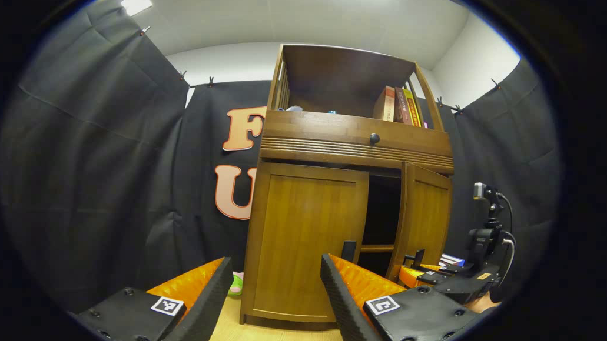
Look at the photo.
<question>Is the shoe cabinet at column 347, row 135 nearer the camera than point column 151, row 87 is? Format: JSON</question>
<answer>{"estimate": true}</answer>
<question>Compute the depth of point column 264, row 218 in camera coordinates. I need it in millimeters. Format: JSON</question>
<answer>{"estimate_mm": 426}</answer>
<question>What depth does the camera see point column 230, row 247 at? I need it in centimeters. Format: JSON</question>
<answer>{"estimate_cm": 91.2}</answer>
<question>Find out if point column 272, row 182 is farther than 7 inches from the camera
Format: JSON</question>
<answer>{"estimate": true}</answer>
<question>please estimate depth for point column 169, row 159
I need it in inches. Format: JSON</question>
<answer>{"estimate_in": 33.2}</answer>
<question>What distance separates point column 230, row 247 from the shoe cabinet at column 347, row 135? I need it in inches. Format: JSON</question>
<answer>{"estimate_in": 35.3}</answer>
